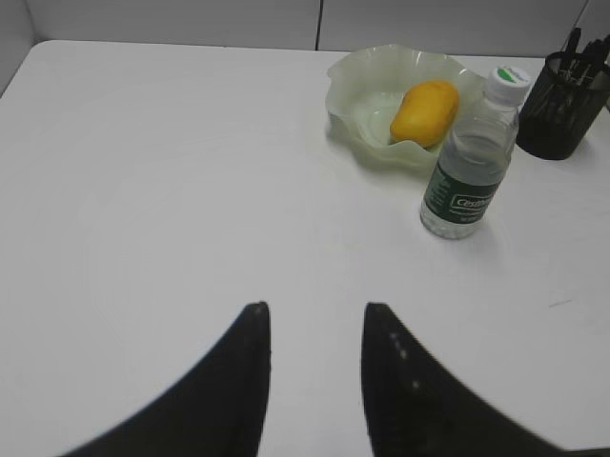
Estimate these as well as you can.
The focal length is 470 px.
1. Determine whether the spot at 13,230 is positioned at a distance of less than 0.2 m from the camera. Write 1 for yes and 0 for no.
0
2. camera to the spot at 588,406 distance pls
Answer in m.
0.368 m
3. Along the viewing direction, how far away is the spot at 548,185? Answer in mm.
543 mm
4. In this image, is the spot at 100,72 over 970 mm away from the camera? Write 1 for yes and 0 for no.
0
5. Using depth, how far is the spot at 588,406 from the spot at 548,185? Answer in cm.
25.9 cm
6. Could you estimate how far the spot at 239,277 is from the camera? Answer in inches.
16.5 in
